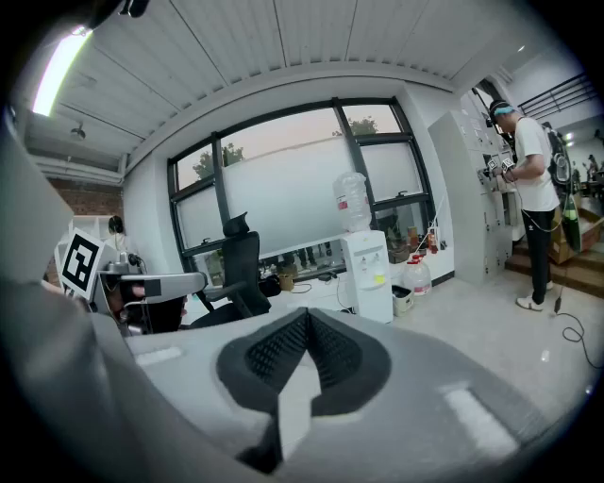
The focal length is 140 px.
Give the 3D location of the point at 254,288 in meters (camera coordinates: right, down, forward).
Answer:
(-0.364, 0.360, 0.957)

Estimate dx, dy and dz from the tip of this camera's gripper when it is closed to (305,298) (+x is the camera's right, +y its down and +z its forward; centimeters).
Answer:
(0.8, 53.3, 120.6)

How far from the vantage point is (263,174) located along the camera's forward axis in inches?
64.37

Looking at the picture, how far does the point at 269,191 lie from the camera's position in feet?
5.407

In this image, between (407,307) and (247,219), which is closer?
(407,307)

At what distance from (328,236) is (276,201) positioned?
75.5 centimetres

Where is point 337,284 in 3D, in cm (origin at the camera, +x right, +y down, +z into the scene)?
(32.1, 46.6, 137.0)

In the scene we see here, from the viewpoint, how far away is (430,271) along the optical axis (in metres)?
1.295

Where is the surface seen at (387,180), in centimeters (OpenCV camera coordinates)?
(102.1, -71.3, 156.5)

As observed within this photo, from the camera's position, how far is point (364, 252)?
1.036 metres

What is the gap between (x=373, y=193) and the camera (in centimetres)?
158.4

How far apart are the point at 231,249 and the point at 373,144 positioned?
6.532 ft

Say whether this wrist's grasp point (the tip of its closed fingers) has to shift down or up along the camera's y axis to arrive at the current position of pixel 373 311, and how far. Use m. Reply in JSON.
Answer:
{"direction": "down", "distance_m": 0.573}

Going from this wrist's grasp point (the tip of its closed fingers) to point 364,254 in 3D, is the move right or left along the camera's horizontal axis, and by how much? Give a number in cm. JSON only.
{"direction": "right", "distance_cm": 46.5}

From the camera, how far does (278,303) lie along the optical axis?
132.9 centimetres

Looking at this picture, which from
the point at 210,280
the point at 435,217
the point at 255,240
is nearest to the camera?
the point at 255,240

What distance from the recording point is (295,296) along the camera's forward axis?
4.495ft

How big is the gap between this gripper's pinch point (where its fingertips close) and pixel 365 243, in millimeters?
1016

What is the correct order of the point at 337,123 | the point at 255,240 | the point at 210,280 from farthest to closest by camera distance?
the point at 210,280 > the point at 337,123 > the point at 255,240

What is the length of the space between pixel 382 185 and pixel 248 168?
1.685m

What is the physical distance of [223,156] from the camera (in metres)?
1.656

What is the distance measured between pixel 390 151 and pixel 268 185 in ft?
5.319

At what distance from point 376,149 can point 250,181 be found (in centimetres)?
163.2

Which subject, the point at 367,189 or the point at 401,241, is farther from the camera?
the point at 401,241

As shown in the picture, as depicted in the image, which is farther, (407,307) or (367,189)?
(367,189)

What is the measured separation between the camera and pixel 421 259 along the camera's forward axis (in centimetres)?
113.9

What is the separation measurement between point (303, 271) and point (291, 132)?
5.912 feet
